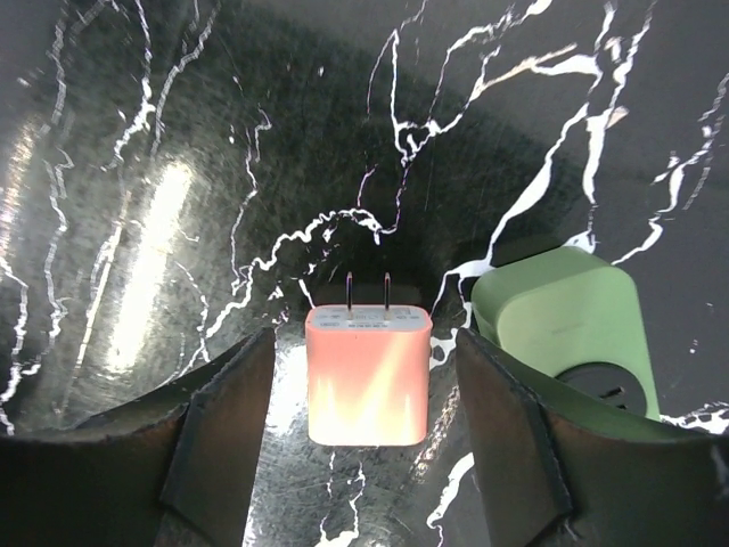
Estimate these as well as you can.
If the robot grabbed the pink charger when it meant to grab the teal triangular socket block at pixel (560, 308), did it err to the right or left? left
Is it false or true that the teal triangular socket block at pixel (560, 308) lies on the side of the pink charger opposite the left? true
